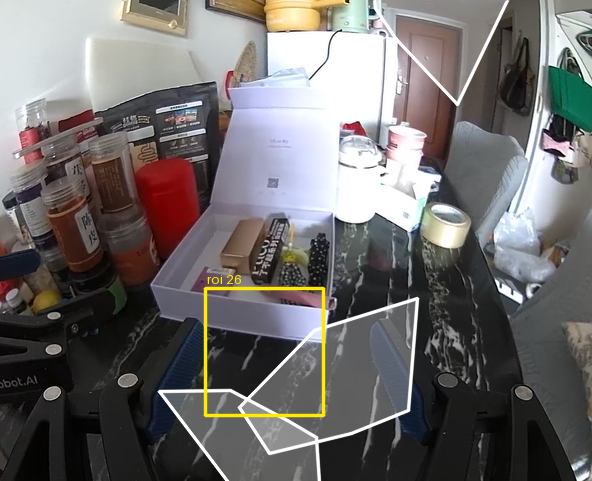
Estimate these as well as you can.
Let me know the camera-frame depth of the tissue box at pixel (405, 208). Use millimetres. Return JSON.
{"answer_mm": 534}
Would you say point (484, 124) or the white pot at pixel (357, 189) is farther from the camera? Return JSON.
{"answer": "point (484, 124)"}
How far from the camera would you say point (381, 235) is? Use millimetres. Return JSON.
{"answer_mm": 531}
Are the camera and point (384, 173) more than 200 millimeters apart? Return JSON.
{"answer": true}
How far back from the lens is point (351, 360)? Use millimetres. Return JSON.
{"answer_mm": 308}
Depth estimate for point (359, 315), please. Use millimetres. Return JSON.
{"answer_mm": 366}
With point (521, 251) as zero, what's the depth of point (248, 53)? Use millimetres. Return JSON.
{"answer_mm": -833}
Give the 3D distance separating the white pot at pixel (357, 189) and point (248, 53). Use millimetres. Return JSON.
{"answer_mm": 527}
